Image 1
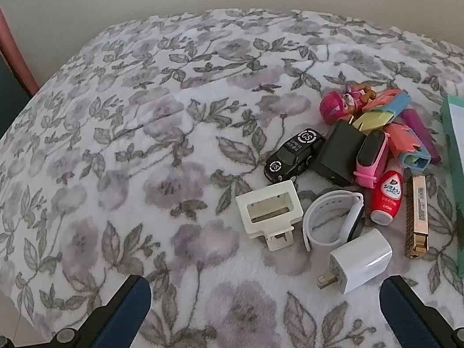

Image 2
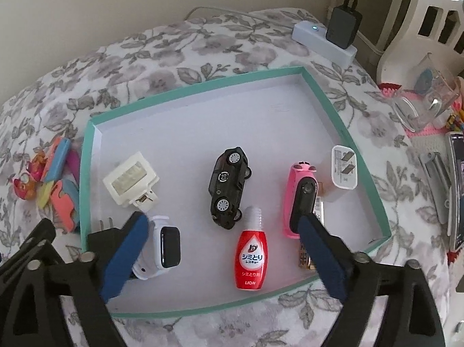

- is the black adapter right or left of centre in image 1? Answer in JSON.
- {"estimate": "right"}
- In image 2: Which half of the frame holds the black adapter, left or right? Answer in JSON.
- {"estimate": "left"}
